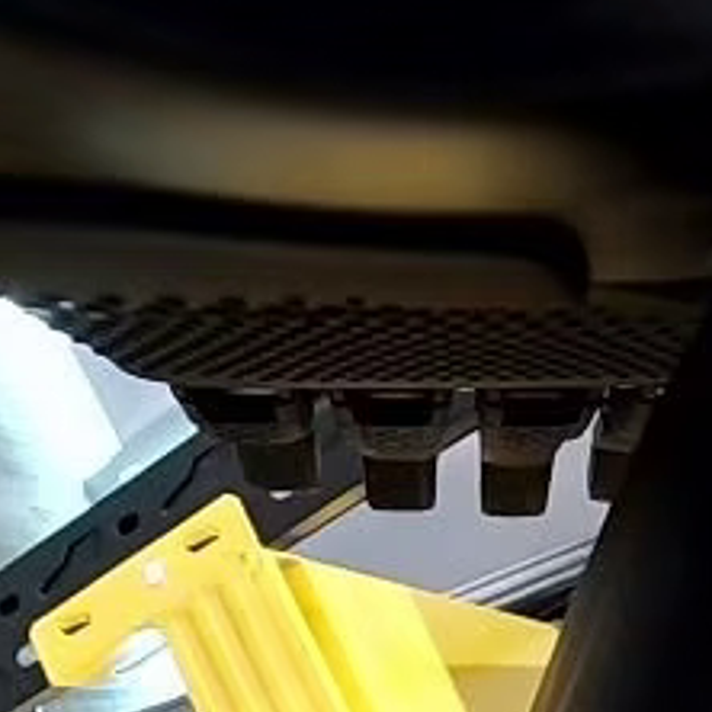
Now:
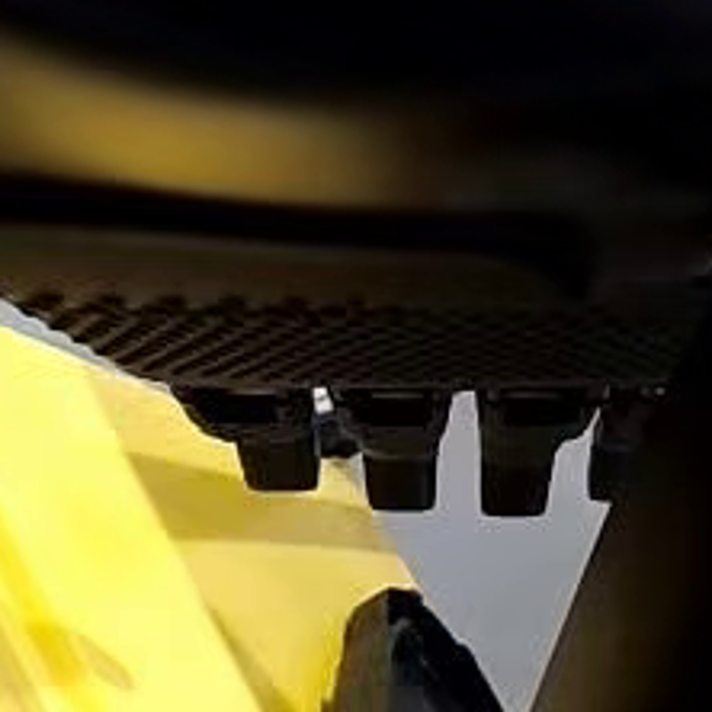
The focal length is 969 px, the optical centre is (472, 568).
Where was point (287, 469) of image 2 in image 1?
on the gripper
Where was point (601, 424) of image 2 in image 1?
on the gripper
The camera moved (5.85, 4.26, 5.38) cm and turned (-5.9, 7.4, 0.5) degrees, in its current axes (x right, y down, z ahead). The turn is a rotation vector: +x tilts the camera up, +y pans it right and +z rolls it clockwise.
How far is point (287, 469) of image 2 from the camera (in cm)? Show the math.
Same point in image 1: it moves with the camera, so can't triangulate
Estimated depth ~ 16.7 cm
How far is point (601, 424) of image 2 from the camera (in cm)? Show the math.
Same point in image 1: it moves with the camera, so can't triangulate
Estimated depth ~ 15.0 cm
